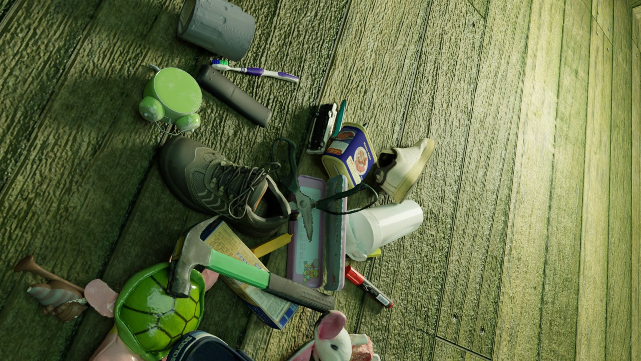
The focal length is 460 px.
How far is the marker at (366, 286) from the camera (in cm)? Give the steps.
Edge pixels: (345, 268), (392, 306)
Actual size parallel to the image plane ≈ 12.5 cm
Size in the image = √((392 − 345)² + (306 − 268)²) = 60 px
Distance = focal length × actual size ÷ size in the image = 460 × 12.5 ÷ 60 = 95.8 cm
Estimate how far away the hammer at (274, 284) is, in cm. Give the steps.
Edge pixels: (168, 282), (334, 299)
Actual size parallel to the image plane ≈ 25.9 cm
Size in the image = √((334 − 168)² + (299 − 282)²) = 167 px
Distance = focal length × actual size ÷ size in the image = 460 × 25.9 ÷ 167 = 71.3 cm
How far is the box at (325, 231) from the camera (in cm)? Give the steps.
Edge pixels: (319, 178), (314, 288)
Actual size parallel to the image plane ≈ 20.2 cm
Size in the image = √((319 − 314)² + (288 − 178)²) = 110 px
Distance = focal length × actual size ÷ size in the image = 460 × 20.2 ÷ 110 = 84.5 cm
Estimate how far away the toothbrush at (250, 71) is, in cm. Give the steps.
Edge pixels: (211, 63), (298, 77)
Actual size parallel to the image plane ≈ 16.3 cm
Size in the image = √((298 − 211)² + (77 − 63)²) = 88 px
Distance = focal length × actual size ÷ size in the image = 460 × 16.3 ÷ 88 = 85.2 cm
